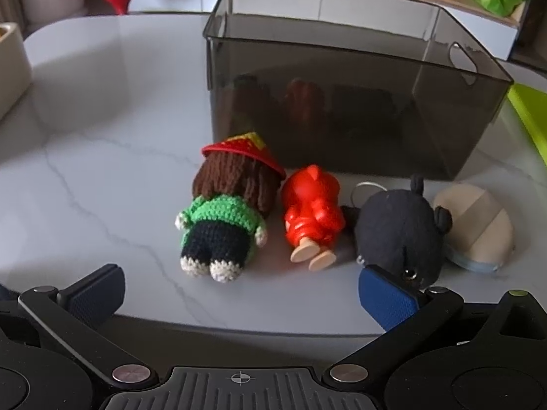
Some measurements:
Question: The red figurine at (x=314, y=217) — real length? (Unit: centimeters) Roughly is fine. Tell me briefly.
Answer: Tip to tip, the red figurine at (x=314, y=217) measures about 9 cm.

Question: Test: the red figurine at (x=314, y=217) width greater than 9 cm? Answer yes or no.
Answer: No

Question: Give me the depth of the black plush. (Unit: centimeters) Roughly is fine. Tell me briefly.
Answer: In camera coordinates, the black plush has a depth of 25 cm.

